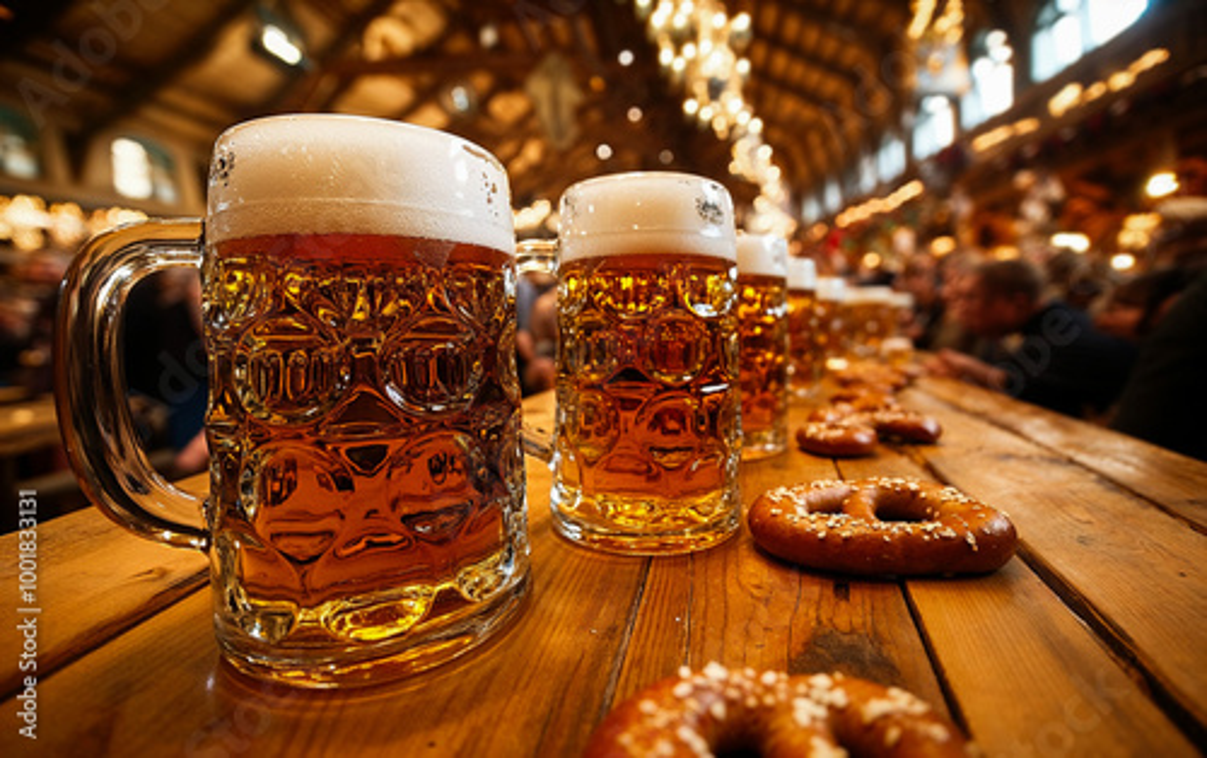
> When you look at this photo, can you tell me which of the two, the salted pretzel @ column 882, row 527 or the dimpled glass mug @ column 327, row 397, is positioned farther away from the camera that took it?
The salted pretzel.
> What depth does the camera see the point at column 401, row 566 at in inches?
9.8 inches.
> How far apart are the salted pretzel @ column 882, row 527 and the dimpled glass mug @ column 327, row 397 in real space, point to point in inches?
9.1 inches.
